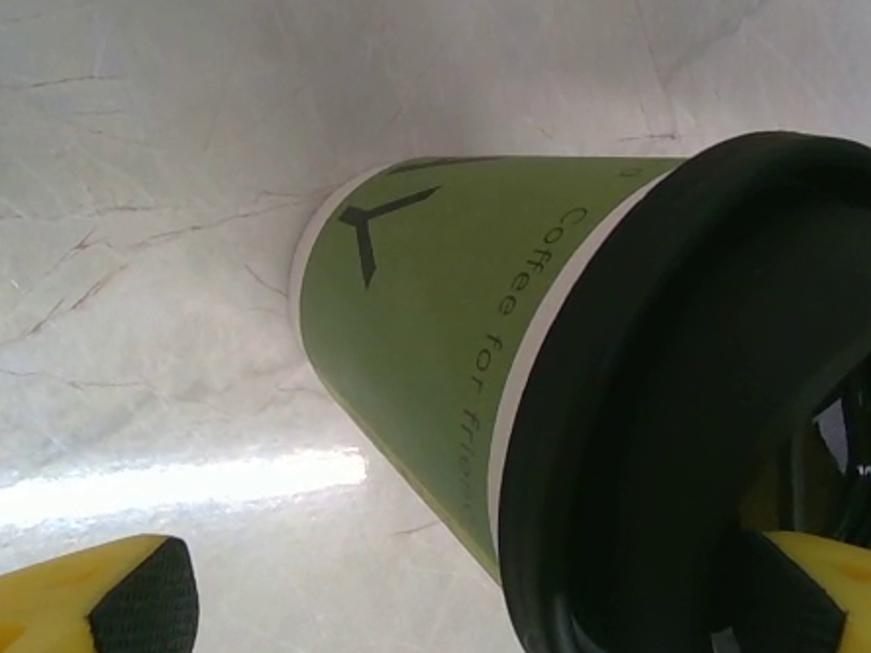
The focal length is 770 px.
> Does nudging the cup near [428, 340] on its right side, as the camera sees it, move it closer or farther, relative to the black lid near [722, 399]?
Farther
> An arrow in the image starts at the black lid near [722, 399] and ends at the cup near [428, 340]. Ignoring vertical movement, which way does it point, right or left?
Left
